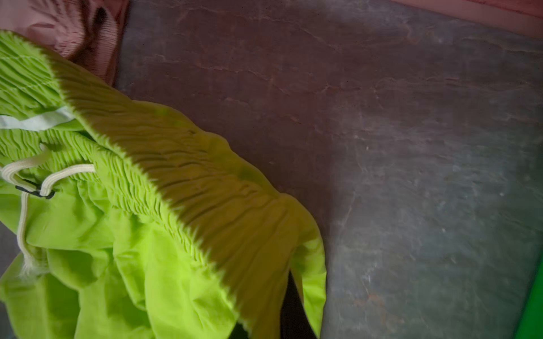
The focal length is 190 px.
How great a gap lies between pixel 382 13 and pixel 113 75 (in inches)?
15.38

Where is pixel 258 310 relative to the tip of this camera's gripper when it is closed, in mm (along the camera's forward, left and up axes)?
(-29, 2, 4)

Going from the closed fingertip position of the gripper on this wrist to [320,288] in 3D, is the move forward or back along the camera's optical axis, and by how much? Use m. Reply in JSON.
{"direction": "forward", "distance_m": 0.124}

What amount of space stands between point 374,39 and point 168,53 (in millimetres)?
283

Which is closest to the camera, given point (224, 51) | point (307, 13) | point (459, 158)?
point (459, 158)

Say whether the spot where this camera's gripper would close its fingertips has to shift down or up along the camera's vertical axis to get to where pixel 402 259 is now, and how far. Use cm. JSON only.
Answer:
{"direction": "down", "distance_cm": 4.8}

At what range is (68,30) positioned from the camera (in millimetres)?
273

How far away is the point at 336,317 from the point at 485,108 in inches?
10.63

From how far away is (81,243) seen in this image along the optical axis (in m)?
0.212

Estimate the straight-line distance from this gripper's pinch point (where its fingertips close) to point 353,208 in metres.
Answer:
0.165

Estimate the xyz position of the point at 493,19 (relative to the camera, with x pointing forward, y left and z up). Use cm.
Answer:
(20.1, -23.8, 14.4)

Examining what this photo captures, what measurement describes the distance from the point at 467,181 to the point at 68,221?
431mm

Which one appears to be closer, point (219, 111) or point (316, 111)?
point (316, 111)

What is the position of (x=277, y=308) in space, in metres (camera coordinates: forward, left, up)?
(0.068, -0.003, -0.048)

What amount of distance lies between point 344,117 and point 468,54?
5.45 inches

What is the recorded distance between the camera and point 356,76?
0.228 meters

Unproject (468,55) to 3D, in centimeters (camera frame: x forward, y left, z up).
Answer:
(20.4, -21.5, 11.0)

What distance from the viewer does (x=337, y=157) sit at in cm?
23.0

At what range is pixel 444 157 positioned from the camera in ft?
0.678

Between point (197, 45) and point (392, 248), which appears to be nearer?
point (392, 248)

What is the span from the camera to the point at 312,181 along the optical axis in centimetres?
23.6

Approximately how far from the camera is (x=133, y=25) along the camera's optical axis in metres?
0.300

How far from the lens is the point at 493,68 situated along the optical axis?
19.9cm

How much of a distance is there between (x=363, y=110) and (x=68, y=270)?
37.8 cm

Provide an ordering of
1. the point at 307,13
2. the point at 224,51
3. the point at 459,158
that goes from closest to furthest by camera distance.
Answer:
the point at 459,158
the point at 307,13
the point at 224,51

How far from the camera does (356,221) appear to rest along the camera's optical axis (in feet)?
0.734

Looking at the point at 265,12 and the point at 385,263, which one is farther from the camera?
the point at 265,12
